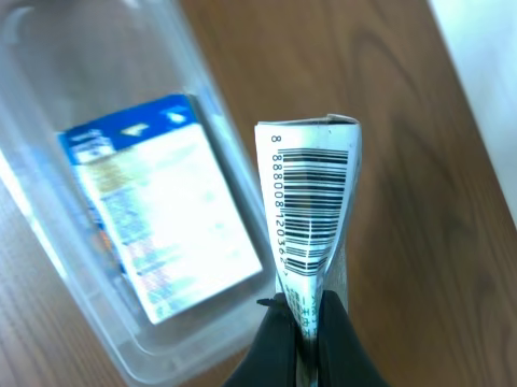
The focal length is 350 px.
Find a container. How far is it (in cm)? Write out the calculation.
Position in the image: (71, 60)
Opposite edges: (25, 214), (229, 121)
Size in the image = √((229 - 25)² + (214 - 121)²) = 224 px
Physical size ≈ 18.7 cm
Distance from the camera = focal length · physical size / size in the image = 350 · 18.7 / 224 = 29.2 cm
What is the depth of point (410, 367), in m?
0.405
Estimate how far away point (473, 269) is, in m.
0.431
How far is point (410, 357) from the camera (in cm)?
40.4
